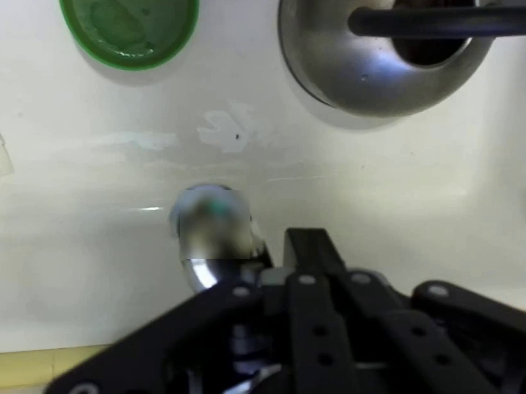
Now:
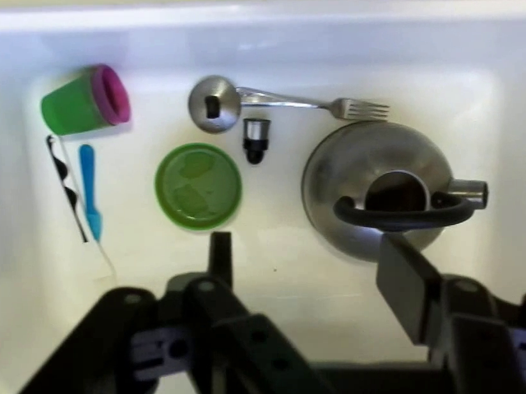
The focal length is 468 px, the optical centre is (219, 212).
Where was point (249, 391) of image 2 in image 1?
on the gripper
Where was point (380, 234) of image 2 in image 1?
[403, 71]
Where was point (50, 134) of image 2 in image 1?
out of view
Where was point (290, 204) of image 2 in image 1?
[262, 40]
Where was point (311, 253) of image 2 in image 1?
[287, 112]
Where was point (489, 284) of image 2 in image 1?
[499, 149]
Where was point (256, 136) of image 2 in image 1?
out of view
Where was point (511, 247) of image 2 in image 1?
out of view
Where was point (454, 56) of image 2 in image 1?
out of view
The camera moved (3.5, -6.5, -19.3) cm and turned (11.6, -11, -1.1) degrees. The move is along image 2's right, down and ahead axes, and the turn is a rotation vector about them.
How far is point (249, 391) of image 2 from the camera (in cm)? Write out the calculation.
In image 1: it moves with the camera, so can't triangulate
Estimated depth ≈ 8.4 cm
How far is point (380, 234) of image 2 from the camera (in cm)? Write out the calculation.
In image 1: (403, 71)
Lens distortion: small
Without the rotation = (403, 71) rotated by (-11.6, 11, 1.1) degrees = (508, 166)
Shift in x = 508 − 380 = 128 px
Pixels from centre = 508 − 219 = 289 px
Depth = (focal length × move right − pixels from centre × move ahead) / shift = (468 × 3.5 − 289 × (-19.3)) / 128 = (1638 − (-5577.7)) / 128 = 7215.7 / 128 = 56.4 cm
